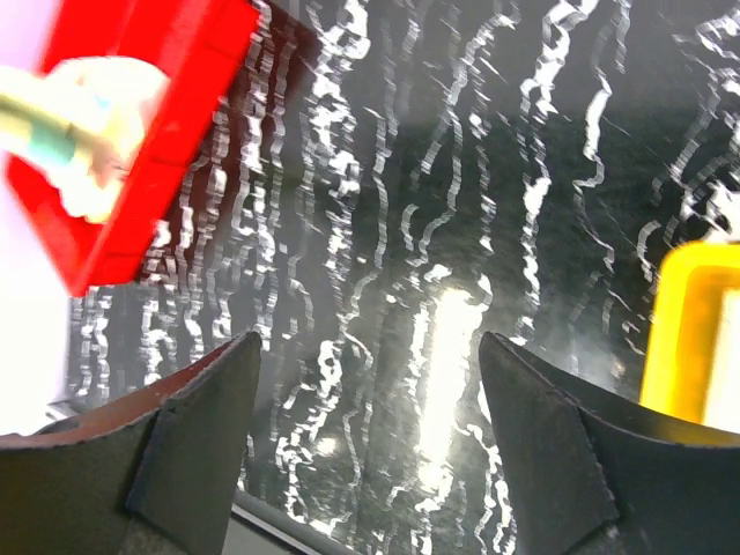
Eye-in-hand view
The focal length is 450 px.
how far forward must the claw go to be level with the red tray seen at [193, 39] Answer: 0.40 meters.
How big is the sideways gap from the hand to the red tray seen at [193, 39], and which way? Answer: Left by 0.18 meters.
